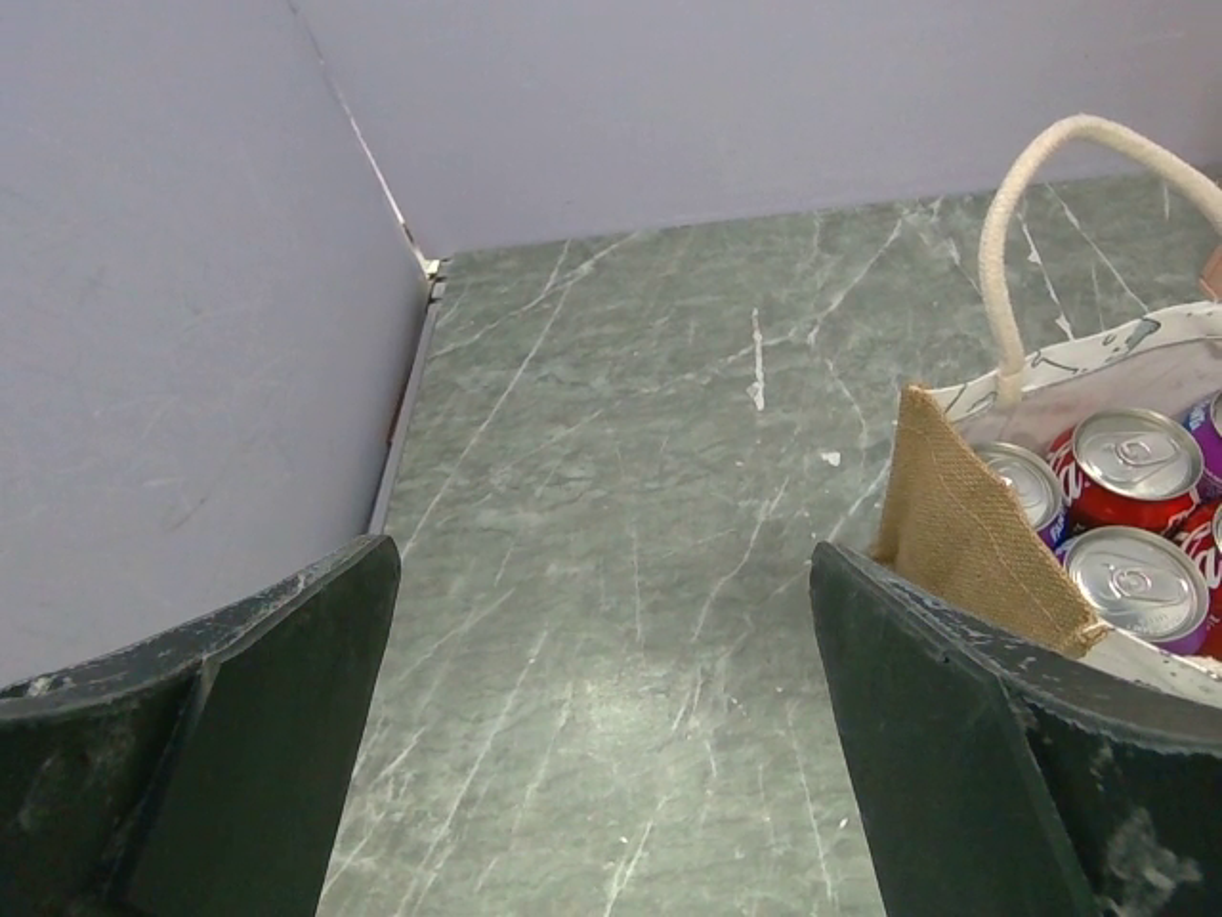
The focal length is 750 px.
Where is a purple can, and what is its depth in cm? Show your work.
Pixel: (1203, 415)
Endpoints: (1202, 402), (1202, 501)
Span in pixels = 501 − 402 = 99 px
Physical span ≈ 5.0 cm
Depth = focal length × physical span ÷ span in pixels = 750 × 5.0 ÷ 99 = 37.9 cm
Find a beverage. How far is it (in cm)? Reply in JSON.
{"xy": [1135, 577], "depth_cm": 31.5}
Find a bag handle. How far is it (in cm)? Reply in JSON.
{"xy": [1104, 132], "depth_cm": 30.5}
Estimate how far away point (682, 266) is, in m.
0.653
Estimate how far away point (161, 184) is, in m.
0.400
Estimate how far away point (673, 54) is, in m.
0.563
